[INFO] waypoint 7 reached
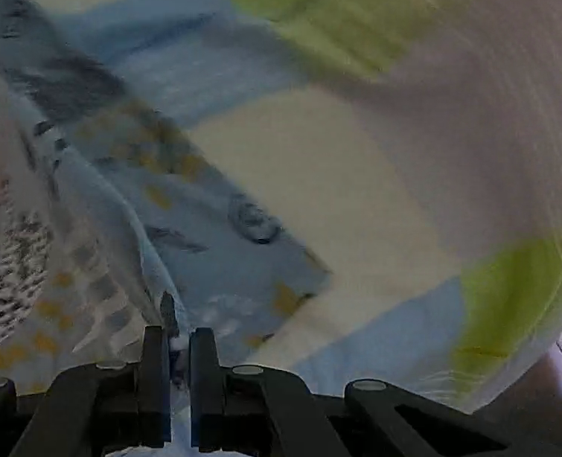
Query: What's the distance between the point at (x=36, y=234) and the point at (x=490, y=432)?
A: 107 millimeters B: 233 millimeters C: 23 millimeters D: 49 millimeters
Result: B
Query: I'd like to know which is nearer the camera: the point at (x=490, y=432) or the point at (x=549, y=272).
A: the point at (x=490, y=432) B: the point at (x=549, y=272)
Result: A
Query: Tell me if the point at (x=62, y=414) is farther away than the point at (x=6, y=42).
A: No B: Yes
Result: A
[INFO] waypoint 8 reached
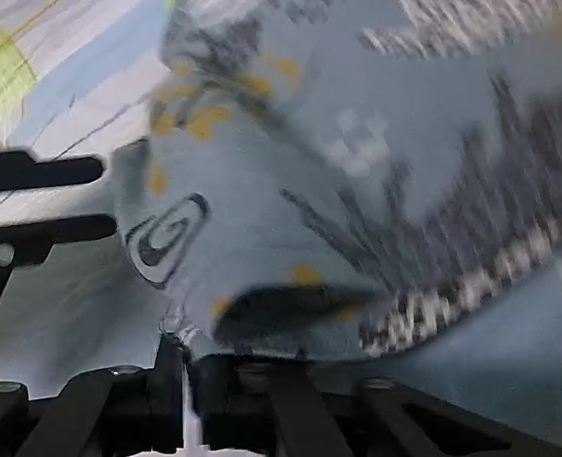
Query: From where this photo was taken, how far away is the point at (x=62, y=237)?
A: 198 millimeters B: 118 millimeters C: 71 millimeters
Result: A
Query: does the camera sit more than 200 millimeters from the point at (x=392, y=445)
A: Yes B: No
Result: B
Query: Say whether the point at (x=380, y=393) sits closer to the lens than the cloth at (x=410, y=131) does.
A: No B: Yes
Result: B
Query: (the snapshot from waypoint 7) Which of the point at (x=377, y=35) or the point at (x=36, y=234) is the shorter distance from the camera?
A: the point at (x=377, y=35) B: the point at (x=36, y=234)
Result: B
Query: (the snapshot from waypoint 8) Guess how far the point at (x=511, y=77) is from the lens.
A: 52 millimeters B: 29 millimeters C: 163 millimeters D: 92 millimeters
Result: C
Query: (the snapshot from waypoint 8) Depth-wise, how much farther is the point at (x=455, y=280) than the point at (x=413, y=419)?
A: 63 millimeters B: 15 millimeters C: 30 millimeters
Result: A
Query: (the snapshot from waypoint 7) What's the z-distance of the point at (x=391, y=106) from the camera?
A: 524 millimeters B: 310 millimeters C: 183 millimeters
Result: B
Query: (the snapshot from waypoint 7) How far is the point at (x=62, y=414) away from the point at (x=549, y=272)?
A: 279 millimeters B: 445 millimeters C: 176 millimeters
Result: A
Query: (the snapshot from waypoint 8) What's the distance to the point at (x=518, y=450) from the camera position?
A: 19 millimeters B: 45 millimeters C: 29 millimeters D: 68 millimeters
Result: D
